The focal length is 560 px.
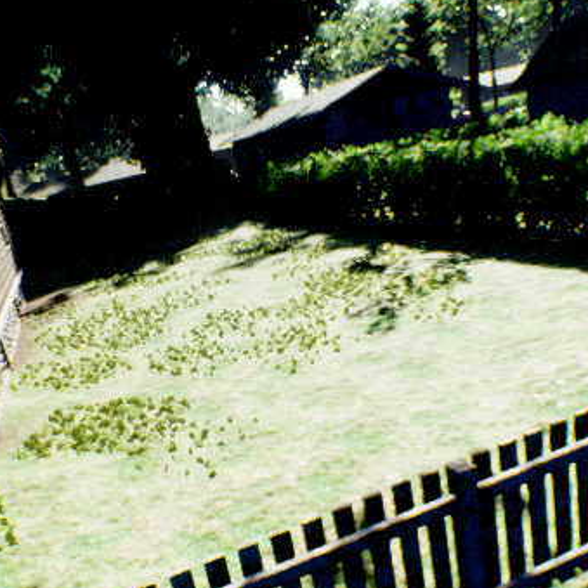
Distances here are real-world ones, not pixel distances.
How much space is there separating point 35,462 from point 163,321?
593cm

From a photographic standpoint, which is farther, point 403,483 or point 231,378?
point 231,378

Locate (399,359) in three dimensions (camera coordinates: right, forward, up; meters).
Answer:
(1.47, 8.30, -0.98)

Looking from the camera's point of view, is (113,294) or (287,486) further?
(113,294)

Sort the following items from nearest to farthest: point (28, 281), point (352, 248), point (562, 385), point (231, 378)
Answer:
point (562, 385) → point (231, 378) → point (352, 248) → point (28, 281)

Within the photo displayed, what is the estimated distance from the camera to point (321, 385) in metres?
7.86

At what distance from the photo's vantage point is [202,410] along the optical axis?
770 centimetres

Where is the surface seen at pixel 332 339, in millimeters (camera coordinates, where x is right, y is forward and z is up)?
(579, 9455, -786)

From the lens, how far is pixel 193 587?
2.85 m

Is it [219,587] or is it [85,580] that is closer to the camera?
[219,587]

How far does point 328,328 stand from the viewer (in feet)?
33.3

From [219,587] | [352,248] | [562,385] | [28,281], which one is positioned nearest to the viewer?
[219,587]

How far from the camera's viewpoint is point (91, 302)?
1625cm

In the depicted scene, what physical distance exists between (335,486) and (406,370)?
109 inches

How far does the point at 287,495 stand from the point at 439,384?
110 inches

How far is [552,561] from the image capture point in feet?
12.8

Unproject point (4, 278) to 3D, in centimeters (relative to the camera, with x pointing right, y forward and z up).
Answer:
(-780, 1398, 40)

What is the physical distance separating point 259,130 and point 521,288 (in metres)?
40.6

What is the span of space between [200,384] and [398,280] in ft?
18.2

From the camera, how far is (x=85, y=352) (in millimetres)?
11334

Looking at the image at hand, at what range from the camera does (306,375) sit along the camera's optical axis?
27.2 feet

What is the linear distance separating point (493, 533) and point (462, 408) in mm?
3077

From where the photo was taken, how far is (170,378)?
905 cm
